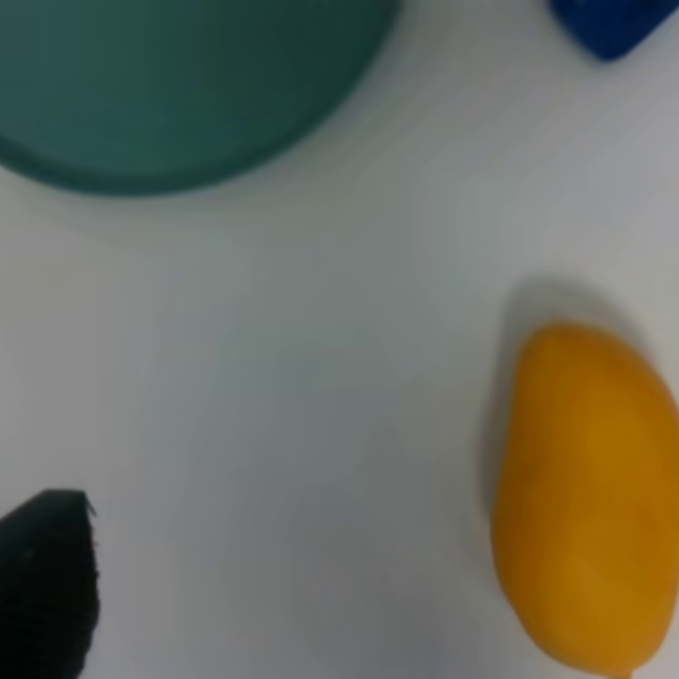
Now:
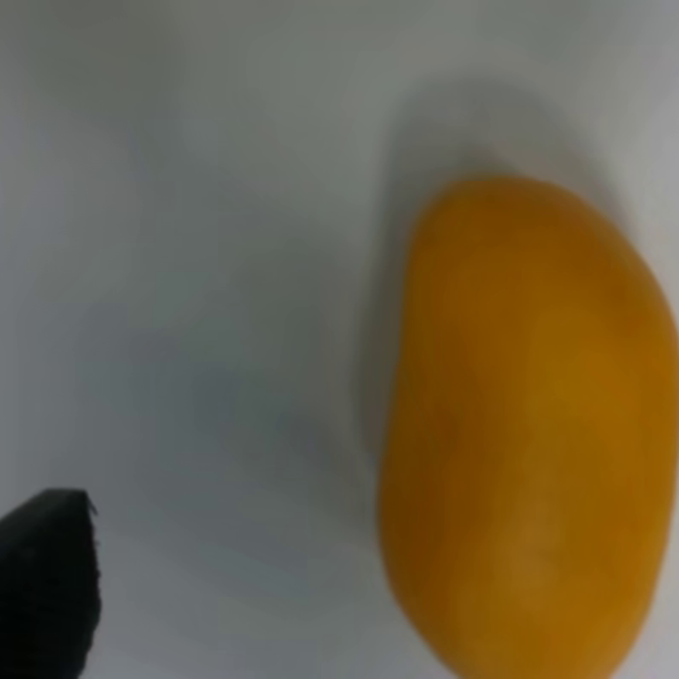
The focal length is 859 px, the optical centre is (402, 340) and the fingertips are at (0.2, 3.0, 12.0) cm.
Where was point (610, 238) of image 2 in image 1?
[641, 364]
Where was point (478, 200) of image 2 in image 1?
[563, 335]
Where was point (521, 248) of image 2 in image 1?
[587, 360]
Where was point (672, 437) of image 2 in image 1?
out of view
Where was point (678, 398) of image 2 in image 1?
out of view
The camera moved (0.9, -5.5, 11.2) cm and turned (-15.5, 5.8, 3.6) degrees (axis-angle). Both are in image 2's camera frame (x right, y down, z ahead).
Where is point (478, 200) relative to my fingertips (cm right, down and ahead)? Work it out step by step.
Match in image 1: (563, 335)
Lens distortion: small
Without the rotation = (563, 335) rotated by (15.5, -5.8, -3.6) degrees = (470, 90)
Shift in y = 90 - 200 = -110 px
Pixels from centre = 90 - 340 = -250 px
Depth = (focal length * move down - pixels from centre * move ahead) / shift = (859 * (-5.5) - (-250) * 11.2) / (-110) = (-4724.5 - (-2800)) / (-110) = -1924.5 / (-110) = 17.5 cm
Right of the camera = (x - centre x) * depth / focal length = (478 - 402) * 17.5 / 859 = 1.5 cm
Down from the camera = (y - centre y) * depth / focal length = (200 - 340) * 17.5 / 859 = -2.9 cm
From the fingertips = (right, down, depth) - fingertips = (1.5, -2.9, 17.5) - (0.2, 3.0, 12.0) = (1.3, -5.9, 5.5) cm
Between the fingers? no
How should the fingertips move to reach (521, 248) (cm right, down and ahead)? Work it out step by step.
Match in image 1: (587, 360)
Lens distortion: small
Without the rotation = (587, 360) rotated by (15.5, -5.8, -3.6) degrees = (495, 115)
Shift in y = 115 - 248 = -133 px
Pixels from centre = 115 - 340 = -225 px
Depth = (focal length * move down - pixels from centre * move ahead) / shift = (859 * (-5.5) - (-225) * 11.2) / (-133) = (-4724.5 - (-2520)) / (-133) = -2204.5 / (-133) = 16.6 cm
Right of the camera = (x - centre x) * depth / focal length = (521 - 402) * 16.6 / 859 = 2.3 cm
Down from the camera = (y - centre y) * depth / focal length = (248 - 340) * 16.6 / 859 = -1.8 cm
From the fingertips = (right, down, depth) - fingertips = (2.3, -1.8, 16.6) - (0.2, 3.0, 12.0) = (2.1, -4.8, 4.6) cm
Between the fingers? no
